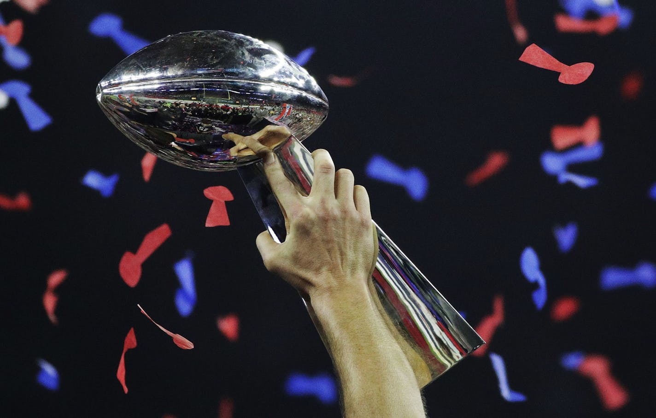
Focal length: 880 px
Q1. What's the length of the vector from the silver trophy at pixel (248, 103) to the trophy stem at pixel (388, 275), in millimetres? No need to be exact.
A1. roughly 277 mm

Q2. Estimate how far from the lens the trophy stem at pixel (388, 275) is. Give it in millimetres. No need to be exact.
A2. It's about 1095 mm away.

Q3. For this image, determine the depth of the silver trophy at pixel (248, 103). Give it in millimetres. No need to be exact.
A3. Roughly 1007 mm from the viewpoint.

Q4. From the camera, how far is the surface at (442, 350), in millimetres? No need to be exact.
A4. I'd estimate 1077 mm.

Q5. Estimate how far the surface at (442, 350) lies from the surface at (340, 221) in the physical scene. Give it in millimetres. No need to be exact.
A5. 203 mm

Q6. Camera-to-surface at (340, 221) range, in millimetres? No need to be exact.
A6. Looks like 1054 mm.

